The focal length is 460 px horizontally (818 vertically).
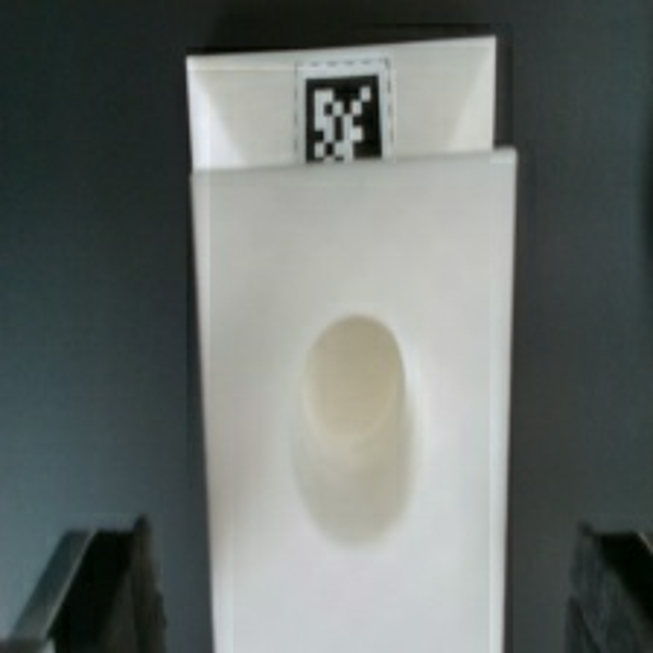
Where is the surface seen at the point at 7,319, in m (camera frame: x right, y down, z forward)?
(-0.101, 0.000, 0.144)

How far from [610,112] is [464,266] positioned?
88 mm

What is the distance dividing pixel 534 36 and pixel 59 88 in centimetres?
14.0

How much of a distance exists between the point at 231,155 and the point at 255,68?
0.052 ft

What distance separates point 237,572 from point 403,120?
8.4 cm

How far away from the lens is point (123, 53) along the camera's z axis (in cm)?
13.5

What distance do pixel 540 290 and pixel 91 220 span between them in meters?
0.139

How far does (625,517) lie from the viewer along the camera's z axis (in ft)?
0.509

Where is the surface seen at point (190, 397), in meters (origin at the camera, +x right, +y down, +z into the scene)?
(-0.045, 0.014, 0.148)

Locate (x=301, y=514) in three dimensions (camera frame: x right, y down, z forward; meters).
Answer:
(-0.006, 0.021, 0.088)

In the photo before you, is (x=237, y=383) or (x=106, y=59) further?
(x=106, y=59)

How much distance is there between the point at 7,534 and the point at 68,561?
10.6 centimetres

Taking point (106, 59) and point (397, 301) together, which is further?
point (106, 59)

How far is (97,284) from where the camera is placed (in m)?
0.143

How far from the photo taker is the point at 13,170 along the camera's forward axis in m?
0.139

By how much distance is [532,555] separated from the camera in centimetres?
15.6

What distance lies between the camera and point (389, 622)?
9.0 cm

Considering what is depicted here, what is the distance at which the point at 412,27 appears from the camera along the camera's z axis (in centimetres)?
13.5

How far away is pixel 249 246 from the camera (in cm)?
8.1

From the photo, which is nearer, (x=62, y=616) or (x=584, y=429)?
(x=62, y=616)

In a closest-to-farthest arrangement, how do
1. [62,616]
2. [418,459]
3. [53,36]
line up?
[62,616]
[418,459]
[53,36]

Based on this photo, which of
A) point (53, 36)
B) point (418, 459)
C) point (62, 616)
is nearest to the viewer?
point (62, 616)

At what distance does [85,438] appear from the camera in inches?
5.87
